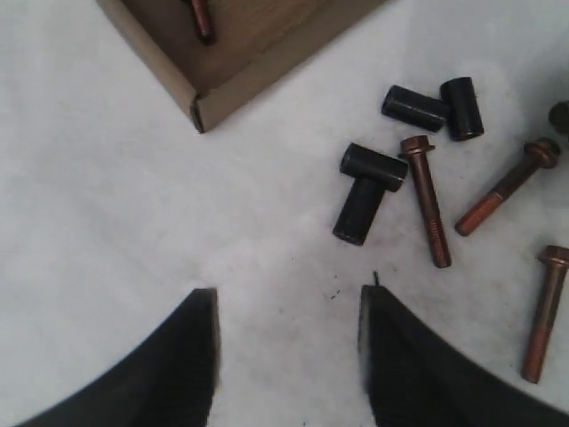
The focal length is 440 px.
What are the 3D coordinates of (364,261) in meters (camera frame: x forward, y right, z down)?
(0.220, 0.040, 0.034)

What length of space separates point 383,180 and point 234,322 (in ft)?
0.32

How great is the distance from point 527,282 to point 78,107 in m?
0.24

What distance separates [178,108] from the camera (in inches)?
8.58

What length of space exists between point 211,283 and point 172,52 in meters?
0.11

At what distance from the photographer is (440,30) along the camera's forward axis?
0.24 meters

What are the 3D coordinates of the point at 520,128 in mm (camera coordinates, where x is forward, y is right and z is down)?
(237, 126, -35)

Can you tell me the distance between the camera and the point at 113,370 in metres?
0.08

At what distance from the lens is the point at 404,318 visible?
95mm

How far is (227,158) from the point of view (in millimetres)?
218

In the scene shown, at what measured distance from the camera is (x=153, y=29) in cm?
21.8

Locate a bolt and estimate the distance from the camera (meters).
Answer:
[427,214], 0.220 meters

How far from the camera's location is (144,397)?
0.07m

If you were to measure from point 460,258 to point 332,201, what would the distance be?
0.07 metres

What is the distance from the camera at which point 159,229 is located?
0.21 metres
